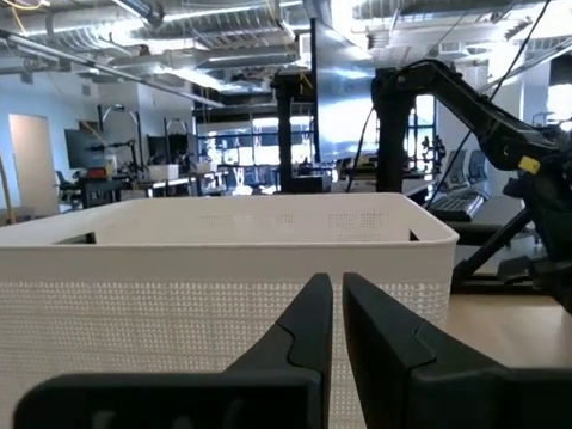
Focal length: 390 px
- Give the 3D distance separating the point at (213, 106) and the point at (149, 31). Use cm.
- about 128.1 centimetres
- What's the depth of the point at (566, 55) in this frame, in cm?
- about 489.9 centimetres
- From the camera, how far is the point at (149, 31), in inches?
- about 171.6 inches
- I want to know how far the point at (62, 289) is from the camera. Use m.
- about 0.260 metres
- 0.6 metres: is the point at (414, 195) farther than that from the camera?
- yep
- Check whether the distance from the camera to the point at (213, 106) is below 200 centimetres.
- nope
